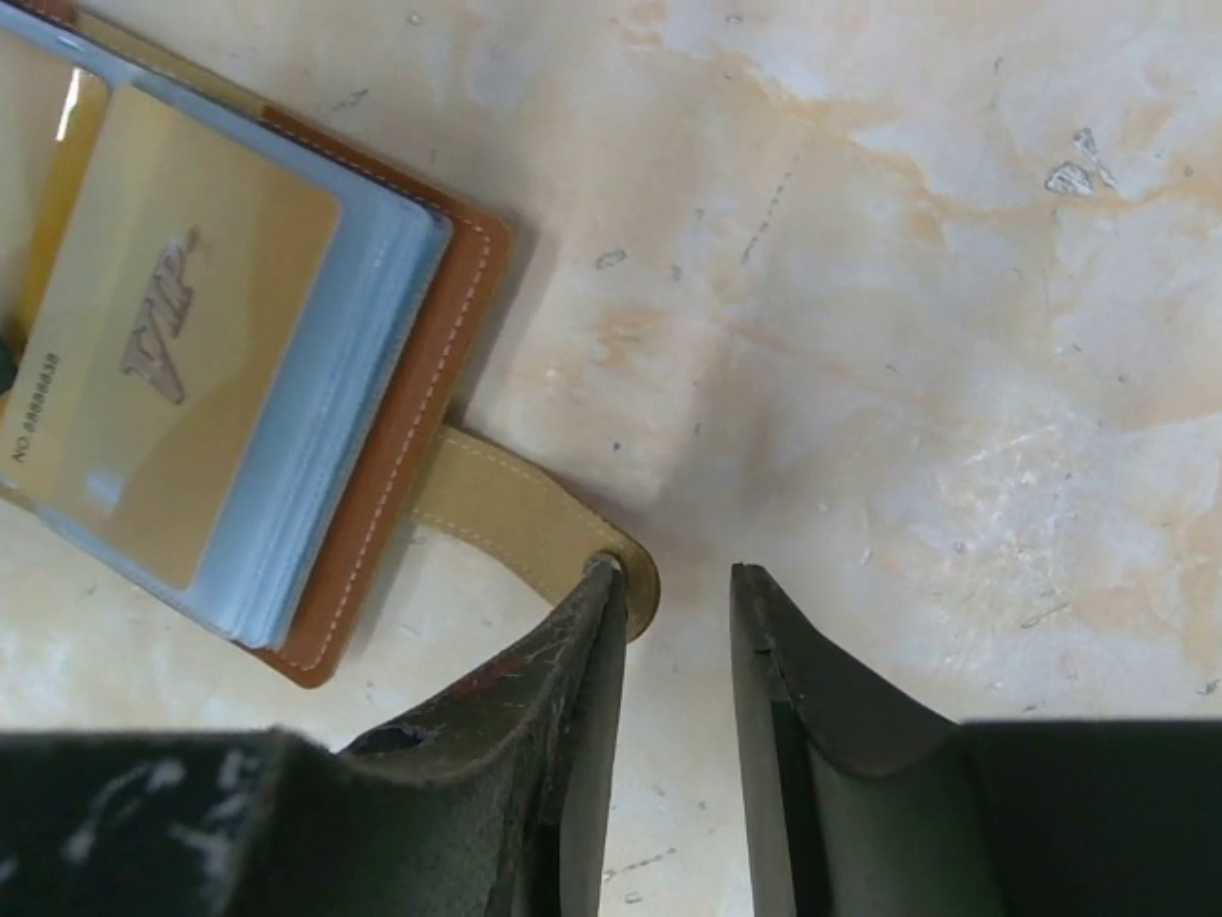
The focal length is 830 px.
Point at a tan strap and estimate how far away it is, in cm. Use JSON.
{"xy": [489, 497], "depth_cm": 16.9}
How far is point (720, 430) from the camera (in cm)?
16.3
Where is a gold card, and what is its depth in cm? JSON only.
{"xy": [203, 228], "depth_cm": 15.4}
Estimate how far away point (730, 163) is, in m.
0.155
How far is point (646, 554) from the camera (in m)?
0.168
